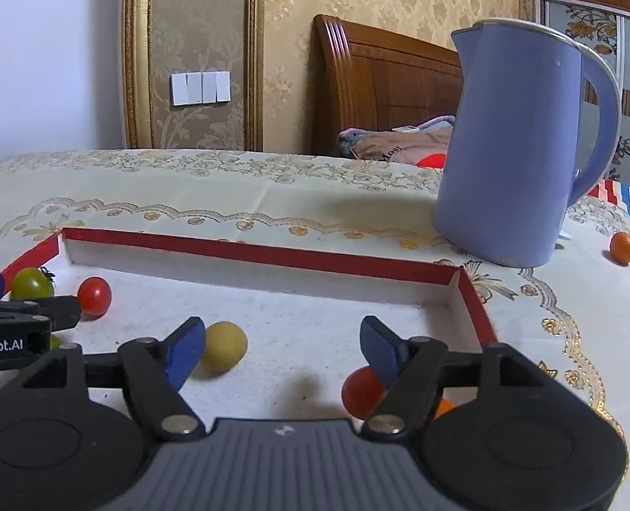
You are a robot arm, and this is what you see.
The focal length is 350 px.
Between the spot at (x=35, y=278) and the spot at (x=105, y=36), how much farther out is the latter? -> 501mm
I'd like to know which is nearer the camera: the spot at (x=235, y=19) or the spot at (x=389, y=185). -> The spot at (x=389, y=185)
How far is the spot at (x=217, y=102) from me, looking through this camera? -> 899mm
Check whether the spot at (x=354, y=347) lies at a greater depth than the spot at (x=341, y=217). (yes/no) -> No
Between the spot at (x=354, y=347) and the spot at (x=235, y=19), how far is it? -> 980mm
